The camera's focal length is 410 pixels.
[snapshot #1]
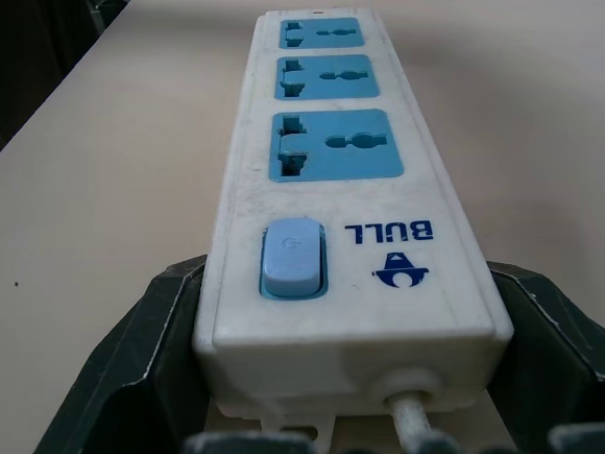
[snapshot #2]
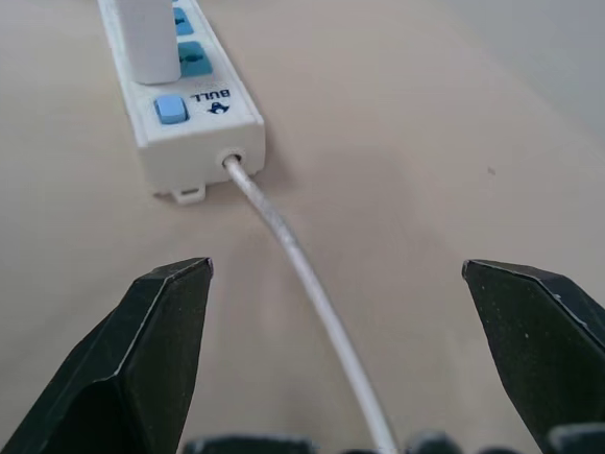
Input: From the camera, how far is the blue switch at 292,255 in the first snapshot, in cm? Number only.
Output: 7.4
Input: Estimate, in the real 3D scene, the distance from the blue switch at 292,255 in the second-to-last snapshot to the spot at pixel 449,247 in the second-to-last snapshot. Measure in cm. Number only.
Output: 3.0
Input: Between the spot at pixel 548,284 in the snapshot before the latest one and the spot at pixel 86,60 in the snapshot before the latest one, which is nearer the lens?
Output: spot at pixel 548,284 in the snapshot before the latest one
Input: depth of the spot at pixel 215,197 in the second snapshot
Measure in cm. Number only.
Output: 22.6
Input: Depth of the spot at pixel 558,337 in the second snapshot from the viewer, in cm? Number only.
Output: 6.8
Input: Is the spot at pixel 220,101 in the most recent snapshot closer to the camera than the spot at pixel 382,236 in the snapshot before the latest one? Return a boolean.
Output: false
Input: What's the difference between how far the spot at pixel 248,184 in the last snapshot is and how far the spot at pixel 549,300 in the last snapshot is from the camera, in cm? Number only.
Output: 13.8
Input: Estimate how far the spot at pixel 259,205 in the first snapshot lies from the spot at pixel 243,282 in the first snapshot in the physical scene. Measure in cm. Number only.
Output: 2.1
